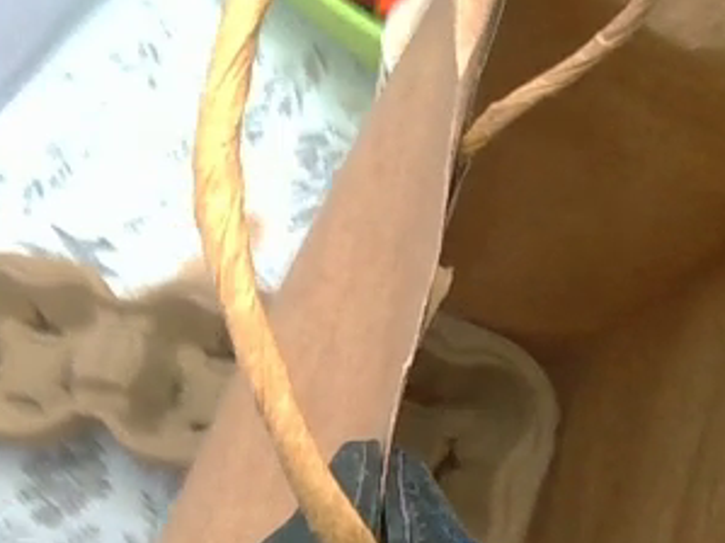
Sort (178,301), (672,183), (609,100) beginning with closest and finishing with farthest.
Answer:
(609,100) → (672,183) → (178,301)

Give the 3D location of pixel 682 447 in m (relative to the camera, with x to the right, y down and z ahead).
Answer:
(0.089, 0.049, 0.260)

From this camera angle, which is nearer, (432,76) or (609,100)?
(432,76)

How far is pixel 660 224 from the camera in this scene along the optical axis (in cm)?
27.5

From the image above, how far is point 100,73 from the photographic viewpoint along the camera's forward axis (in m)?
0.670

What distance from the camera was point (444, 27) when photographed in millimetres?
160

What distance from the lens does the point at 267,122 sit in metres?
0.656

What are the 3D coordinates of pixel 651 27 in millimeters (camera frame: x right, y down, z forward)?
(65, -55, 217)

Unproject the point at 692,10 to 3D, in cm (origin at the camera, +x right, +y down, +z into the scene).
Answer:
(7.2, -5.7, 21.1)

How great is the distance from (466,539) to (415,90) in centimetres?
8.7

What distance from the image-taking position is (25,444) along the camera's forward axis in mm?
555

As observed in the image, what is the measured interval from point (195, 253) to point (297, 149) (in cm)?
10.0

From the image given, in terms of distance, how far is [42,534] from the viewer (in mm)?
533

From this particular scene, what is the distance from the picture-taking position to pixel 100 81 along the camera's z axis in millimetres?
667

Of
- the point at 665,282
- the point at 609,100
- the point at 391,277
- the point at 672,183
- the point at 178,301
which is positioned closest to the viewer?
the point at 391,277

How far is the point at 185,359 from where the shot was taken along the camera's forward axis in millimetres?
554

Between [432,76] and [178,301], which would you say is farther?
[178,301]

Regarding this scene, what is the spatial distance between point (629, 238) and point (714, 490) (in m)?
0.082

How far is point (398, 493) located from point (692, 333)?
0.184 meters

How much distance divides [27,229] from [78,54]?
0.137 metres

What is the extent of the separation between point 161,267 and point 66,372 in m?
0.095

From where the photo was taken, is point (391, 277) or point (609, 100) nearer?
point (391, 277)

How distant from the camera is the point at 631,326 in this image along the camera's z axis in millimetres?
315
